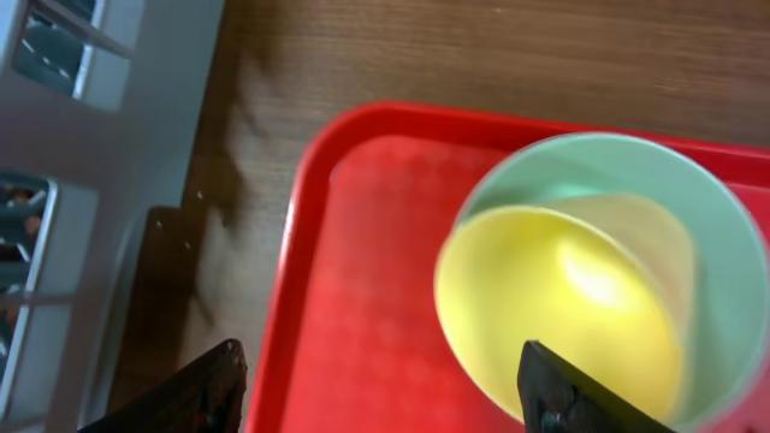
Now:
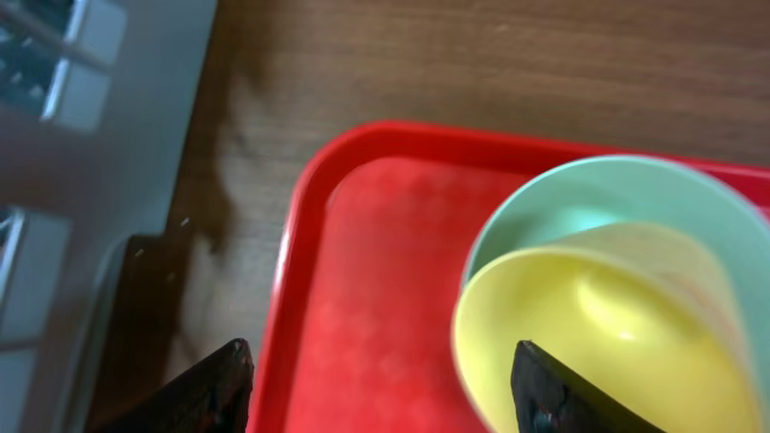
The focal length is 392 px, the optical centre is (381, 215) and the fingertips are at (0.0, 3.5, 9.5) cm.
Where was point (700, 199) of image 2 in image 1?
[674, 174]
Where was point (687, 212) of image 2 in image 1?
[662, 187]
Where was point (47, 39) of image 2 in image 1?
[73, 25]
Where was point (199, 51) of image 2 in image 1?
[211, 35]
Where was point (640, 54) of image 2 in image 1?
[634, 35]
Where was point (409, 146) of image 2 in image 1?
[407, 125]
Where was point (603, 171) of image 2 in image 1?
[584, 148]
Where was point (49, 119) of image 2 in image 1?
[78, 99]
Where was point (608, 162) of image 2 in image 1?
[588, 140]
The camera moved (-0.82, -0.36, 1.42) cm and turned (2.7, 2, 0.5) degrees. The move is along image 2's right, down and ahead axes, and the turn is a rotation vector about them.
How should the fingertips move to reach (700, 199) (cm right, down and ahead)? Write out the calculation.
In image 1: (674, 174)
Lens distortion: small
Corrected for the turn = (674, 174) rotated by (-2.7, -2, -0.5) degrees = (652, 191)
Disparity in x = 652 − 700 = -48 px
Pixels from centre = 652 − 381 = 271 px
Depth = (focal length × move right − pixels from centre × move ahead) / disparity = (392 × (-0.82) − 271 × 1.42) / (-48) = (-321.44 − 384.82) / (-48) = -706.26 / (-48) = 14.7 cm
Right of the camera ≈ 12.2 cm
Down from the camera ≈ -0.6 cm
Offset = (right, down, depth) − fingertips = (12.2, -0.6, 14.7) − (0.0, 3.5, 9.5) = (12.2, -4.1, 5.2) cm
Between the fingers? no
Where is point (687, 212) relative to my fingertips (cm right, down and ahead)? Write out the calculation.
In image 1: (662, 187)
Lens distortion: small
Corrected for the turn = (662, 187) rotated by (-2.7, -2, -0.5) degrees = (641, 204)
Disparity in x = 641 − 687 = -46 px
Pixels from centre = 641 − 381 = 260 px
Depth = (focal length × move right − pixels from centre × move ahead) / disparity = (392 × (-0.82) − 260 × 1.42) / (-46) = (-321.44 − 369.2) / (-46) = -690.64 / (-46) = 15.0 cm
Right of the camera ≈ 11.9 cm
Down from the camera ≈ -0.1 cm
Offset = (right, down, depth) − fingertips = (11.9, -0.1, 15.0) − (0.0, 3.5, 9.5) = (11.9, -3.6, 5.5) cm
Between the fingers? no
